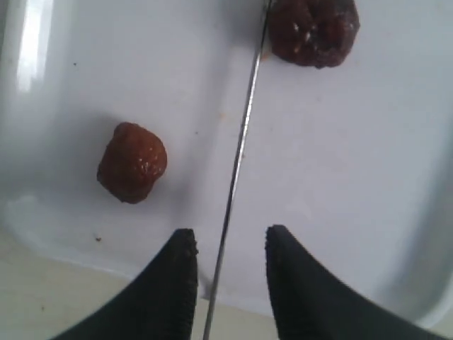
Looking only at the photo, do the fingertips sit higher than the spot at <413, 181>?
No.
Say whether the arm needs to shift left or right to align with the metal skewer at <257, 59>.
Right.
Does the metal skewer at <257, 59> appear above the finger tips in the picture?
Yes.
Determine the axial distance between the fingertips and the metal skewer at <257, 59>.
4.2 centimeters.
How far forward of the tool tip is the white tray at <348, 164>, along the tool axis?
3.2 centimeters.
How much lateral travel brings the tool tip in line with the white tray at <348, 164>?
Right: 4.9 centimeters.
